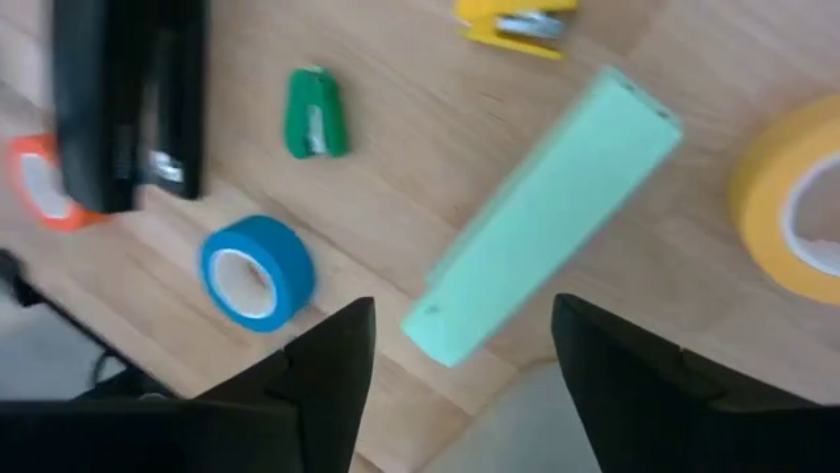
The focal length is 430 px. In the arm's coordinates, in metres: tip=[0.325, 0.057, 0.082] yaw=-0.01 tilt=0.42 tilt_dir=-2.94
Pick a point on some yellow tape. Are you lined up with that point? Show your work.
Yellow tape: pixel (794, 151)
Spot straight below the gripper: (499, 251)
Error right in the image ~ 0.076 m
Error up in the image ~ 0.034 m
Image right, in the arm's axes = (cos(yaw), sin(yaw)) = (cos(-0.01), sin(-0.01)) = (1.000, -0.010)
Image up, in the arm's axes = (-sin(yaw), cos(yaw)) = (0.010, 1.000)
Move = error right * image right + error up * image up = 0.076 * (1.000, -0.010) + 0.034 * (0.010, 1.000) = (0.076, 0.033) m
Target = tip + move = (0.325, 0.057) + (0.076, 0.033) = (0.401, 0.090) m
Length of the move = sqrt(0.076**2 + 0.033**2) = 0.083 m
Lined up (within 0.02 m)? 0.083 >= 0.02, so no
